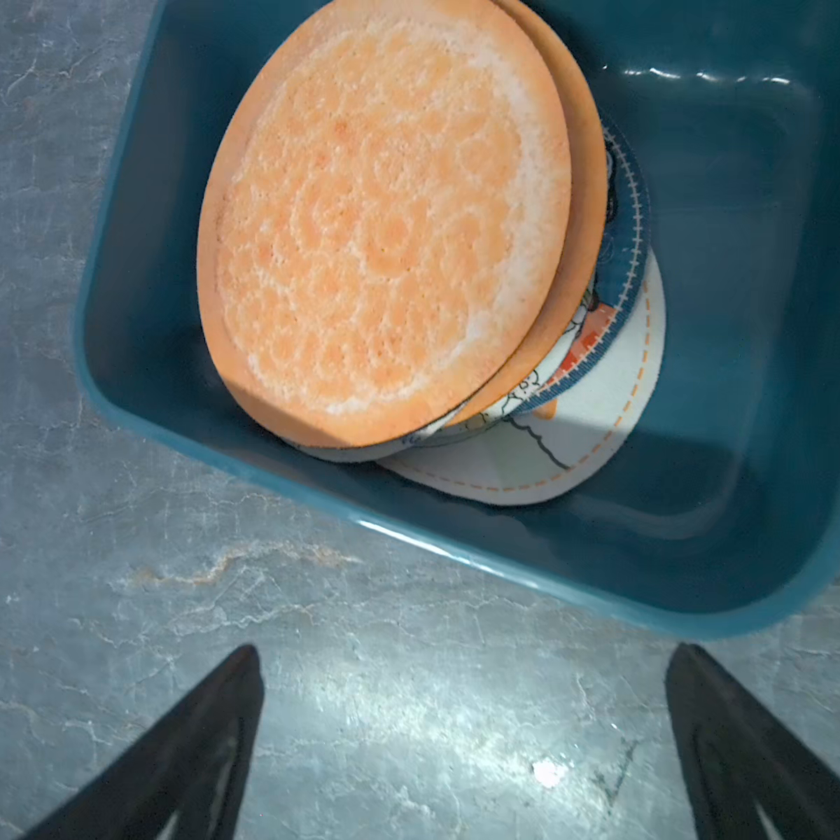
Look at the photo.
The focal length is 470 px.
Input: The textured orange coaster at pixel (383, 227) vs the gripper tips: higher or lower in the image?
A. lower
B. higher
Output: B.
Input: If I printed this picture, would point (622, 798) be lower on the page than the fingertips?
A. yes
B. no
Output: A.
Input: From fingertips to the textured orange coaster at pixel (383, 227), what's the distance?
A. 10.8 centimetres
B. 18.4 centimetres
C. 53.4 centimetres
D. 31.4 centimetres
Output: B.
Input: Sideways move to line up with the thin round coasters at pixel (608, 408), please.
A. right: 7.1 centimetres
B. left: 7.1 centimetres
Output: A.
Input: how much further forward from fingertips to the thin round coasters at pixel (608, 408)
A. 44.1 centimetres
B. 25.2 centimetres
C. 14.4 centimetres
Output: C.
